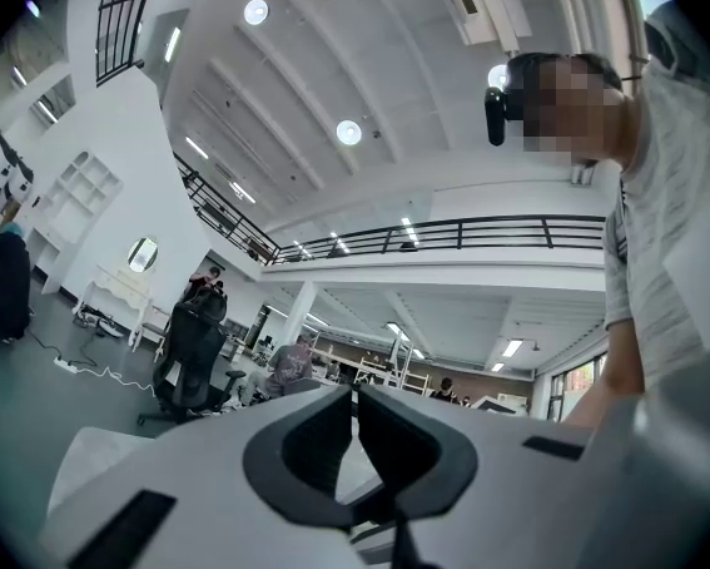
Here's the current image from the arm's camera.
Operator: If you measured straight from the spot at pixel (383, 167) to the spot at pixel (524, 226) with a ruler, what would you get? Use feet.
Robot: Approximately 13.0 feet.
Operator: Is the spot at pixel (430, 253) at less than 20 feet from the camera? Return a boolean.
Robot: true
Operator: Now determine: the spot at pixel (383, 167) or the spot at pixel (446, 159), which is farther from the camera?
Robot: It's the spot at pixel (383, 167).
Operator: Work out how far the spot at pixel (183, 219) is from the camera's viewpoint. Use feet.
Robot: Estimated at 8.3 feet.
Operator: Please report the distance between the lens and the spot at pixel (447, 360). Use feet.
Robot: Somewhere near 19.8 feet.
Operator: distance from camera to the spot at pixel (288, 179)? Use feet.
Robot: Approximately 20.3 feet.
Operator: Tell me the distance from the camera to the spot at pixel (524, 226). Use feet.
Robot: Depth: 7.1 feet.
